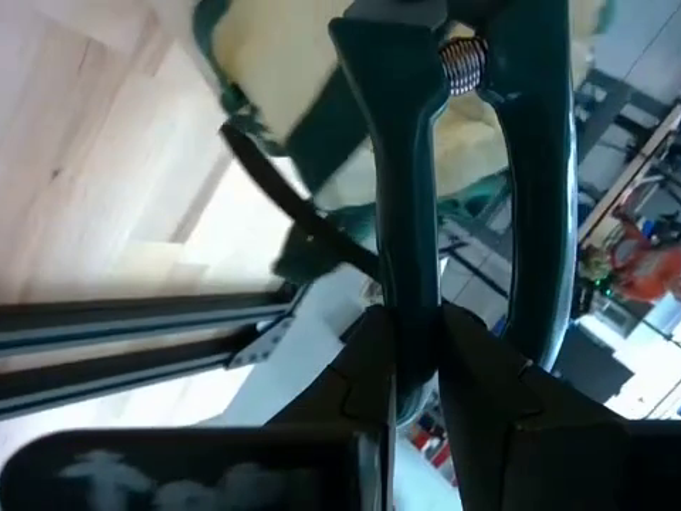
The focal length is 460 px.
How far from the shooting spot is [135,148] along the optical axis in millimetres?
258

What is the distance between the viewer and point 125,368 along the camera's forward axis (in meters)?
0.346

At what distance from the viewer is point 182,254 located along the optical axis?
13.23 inches

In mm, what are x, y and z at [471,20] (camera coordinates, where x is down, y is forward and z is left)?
(-52, 99, -29)

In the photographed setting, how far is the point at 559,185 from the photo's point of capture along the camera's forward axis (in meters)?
0.099

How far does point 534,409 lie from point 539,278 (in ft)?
0.153

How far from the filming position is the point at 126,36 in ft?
0.716

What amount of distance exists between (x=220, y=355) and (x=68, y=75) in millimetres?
270

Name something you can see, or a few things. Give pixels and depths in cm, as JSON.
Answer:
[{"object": "green-handled pruners", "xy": [538, 171], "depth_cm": 10.0}]

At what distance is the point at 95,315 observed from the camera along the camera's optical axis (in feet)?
0.971

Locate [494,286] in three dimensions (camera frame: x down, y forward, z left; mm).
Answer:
(210, 3091, -1064)

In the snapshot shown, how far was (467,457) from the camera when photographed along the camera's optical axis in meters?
0.079

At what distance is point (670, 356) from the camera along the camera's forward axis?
3212 mm

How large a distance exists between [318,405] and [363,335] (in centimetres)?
2.6

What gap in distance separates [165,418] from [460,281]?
306.2cm

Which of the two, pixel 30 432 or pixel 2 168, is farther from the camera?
pixel 30 432

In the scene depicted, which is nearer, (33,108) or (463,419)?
(463,419)

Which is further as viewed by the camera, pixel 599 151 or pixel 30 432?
pixel 599 151
